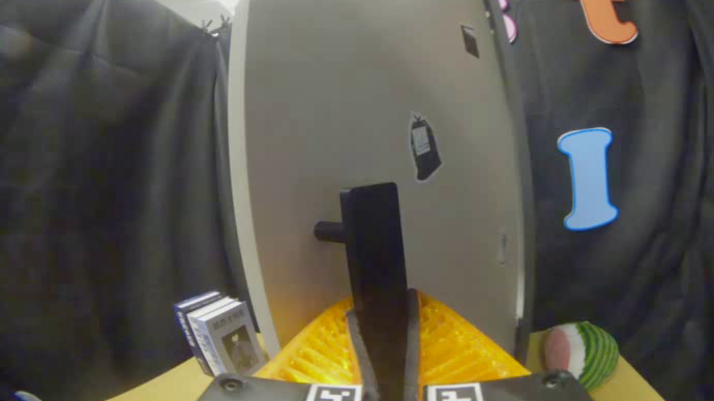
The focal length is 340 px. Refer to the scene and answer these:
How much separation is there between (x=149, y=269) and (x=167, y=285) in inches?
3.29

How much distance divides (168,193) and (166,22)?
62.8cm

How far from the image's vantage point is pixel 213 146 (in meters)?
1.109

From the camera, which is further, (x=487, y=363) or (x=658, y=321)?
(x=658, y=321)

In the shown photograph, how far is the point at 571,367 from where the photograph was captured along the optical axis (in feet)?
1.618

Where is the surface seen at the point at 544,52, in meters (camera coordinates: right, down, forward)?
(0.499, -0.447, 0.722)

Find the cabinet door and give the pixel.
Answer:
(367, 113)

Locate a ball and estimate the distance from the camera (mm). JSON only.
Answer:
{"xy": [582, 351], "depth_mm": 499}

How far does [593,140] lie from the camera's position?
27.78 inches

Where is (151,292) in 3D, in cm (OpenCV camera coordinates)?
(-59.8, 32.6, 82.0)

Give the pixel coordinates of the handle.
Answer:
(374, 258)

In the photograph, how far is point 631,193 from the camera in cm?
67.4

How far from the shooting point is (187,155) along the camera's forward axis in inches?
39.12

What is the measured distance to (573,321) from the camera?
2.612ft

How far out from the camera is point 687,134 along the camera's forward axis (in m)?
0.559

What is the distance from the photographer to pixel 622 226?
699 millimetres

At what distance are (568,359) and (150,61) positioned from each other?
4.495 feet

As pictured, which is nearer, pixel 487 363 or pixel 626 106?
pixel 487 363

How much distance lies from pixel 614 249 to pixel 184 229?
1247 mm

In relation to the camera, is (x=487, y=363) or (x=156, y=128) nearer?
(x=487, y=363)
